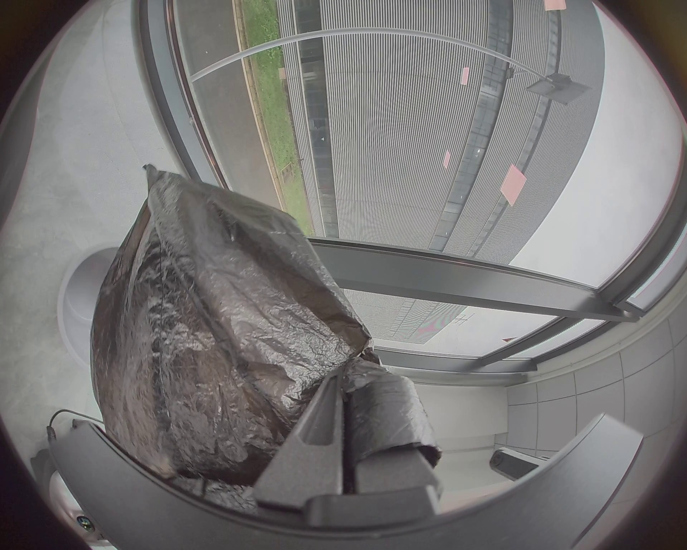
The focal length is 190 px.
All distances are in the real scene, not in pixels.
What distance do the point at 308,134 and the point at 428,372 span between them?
217.4cm

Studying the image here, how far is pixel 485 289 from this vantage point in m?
0.582

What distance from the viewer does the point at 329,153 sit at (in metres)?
0.446

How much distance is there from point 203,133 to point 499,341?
7.046 feet

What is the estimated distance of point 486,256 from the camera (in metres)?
0.619

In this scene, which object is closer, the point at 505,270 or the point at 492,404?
the point at 505,270

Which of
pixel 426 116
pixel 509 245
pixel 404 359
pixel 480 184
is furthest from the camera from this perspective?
pixel 404 359

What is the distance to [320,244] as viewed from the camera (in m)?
0.721

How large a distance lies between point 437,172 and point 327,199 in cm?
34.0

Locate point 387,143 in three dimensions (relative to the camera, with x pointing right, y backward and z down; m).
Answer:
(0.111, -0.395, -0.331)

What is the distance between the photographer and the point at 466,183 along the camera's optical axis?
16.70 inches

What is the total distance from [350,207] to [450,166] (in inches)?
12.61

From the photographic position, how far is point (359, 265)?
656 mm

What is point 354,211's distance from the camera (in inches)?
23.38

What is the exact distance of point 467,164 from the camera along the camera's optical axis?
0.380 metres

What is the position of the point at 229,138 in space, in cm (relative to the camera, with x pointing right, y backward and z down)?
(-34.4, -42.8, -41.7)

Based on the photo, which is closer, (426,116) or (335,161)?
(426,116)

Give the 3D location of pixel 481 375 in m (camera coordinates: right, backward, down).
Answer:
(1.640, -1.718, 1.180)

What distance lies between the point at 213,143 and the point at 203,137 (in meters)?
0.038

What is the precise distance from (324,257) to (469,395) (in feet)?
8.601

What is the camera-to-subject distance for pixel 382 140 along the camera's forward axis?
39.3cm

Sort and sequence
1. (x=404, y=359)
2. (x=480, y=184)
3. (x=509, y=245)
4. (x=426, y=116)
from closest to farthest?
(x=426, y=116) → (x=480, y=184) → (x=509, y=245) → (x=404, y=359)

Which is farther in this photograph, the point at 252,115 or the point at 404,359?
the point at 404,359
